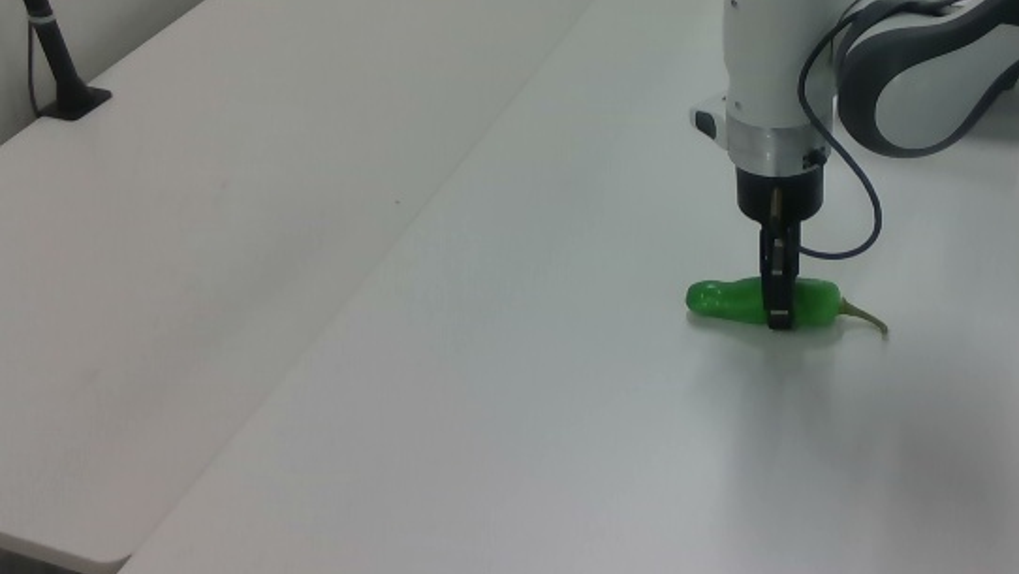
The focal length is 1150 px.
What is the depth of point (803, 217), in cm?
97.5
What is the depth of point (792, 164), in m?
0.93
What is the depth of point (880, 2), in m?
0.86
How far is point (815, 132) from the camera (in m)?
0.92
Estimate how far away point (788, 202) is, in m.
0.96
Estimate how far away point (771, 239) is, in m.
0.99
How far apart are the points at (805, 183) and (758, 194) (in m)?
0.04
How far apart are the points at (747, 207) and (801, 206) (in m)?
0.05
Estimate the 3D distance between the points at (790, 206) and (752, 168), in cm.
5.0
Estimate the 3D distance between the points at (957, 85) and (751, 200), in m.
0.23
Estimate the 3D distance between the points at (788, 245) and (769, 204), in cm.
4.4
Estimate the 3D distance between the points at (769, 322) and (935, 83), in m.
0.34
